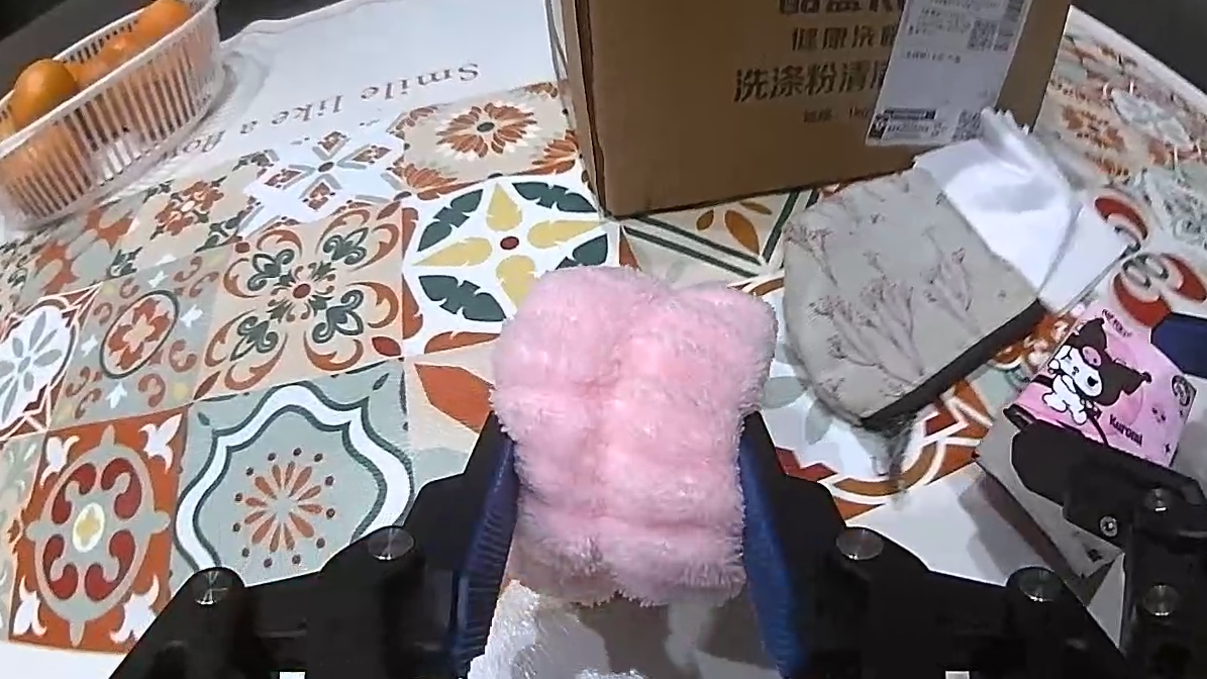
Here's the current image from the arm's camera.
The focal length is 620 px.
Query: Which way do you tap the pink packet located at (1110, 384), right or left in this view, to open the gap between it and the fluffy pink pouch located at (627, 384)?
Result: right
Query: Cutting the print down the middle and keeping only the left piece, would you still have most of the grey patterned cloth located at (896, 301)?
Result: no
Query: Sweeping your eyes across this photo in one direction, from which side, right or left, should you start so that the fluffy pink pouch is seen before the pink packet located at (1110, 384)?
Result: left
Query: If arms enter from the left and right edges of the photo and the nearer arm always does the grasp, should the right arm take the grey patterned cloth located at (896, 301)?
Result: yes
